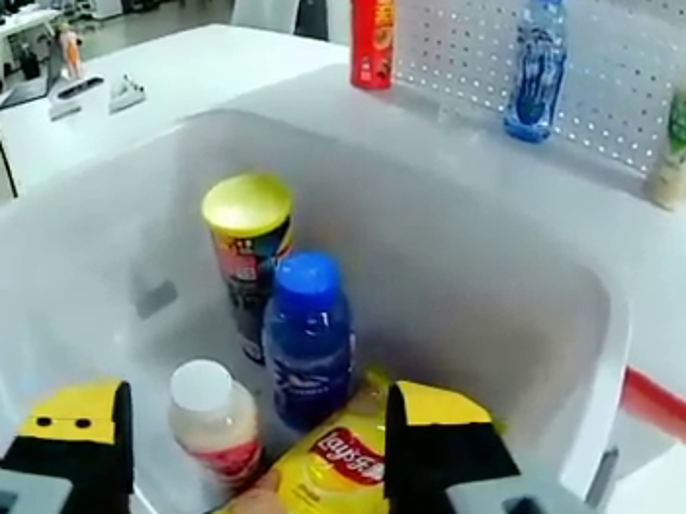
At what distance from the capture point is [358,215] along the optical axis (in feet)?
1.112

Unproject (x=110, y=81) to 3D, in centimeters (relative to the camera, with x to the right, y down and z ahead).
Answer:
(-77.8, -58.6, 113.8)

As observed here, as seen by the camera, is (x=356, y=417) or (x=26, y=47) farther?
(x=26, y=47)

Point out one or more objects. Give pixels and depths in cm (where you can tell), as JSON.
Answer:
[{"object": "white basket", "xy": [49, 286], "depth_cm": 30.4}, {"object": "yellow-lidded can", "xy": [251, 231], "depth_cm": 28.9}, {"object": "small white-capped bottle", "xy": [210, 421], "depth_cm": 22.7}, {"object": "red can", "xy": [372, 18], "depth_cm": 52.0}, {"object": "pale green bottle", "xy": [683, 133]}, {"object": "water bottle", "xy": [532, 55]}]

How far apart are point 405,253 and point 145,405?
304mm

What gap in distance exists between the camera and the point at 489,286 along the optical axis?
0.936 feet

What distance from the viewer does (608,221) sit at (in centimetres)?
37.2

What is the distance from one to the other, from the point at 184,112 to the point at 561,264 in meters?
0.932

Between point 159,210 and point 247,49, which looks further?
point 247,49

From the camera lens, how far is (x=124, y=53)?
142.7 cm

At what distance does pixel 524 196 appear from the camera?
401mm

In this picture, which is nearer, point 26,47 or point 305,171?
point 305,171

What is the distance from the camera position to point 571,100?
19.11 inches

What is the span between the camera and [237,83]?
3.489ft

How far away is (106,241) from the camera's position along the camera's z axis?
345 mm

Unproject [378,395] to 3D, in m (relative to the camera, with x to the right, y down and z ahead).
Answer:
(0.030, 0.107, 0.306)

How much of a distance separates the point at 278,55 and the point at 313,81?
2.551ft

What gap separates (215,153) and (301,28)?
2810 mm
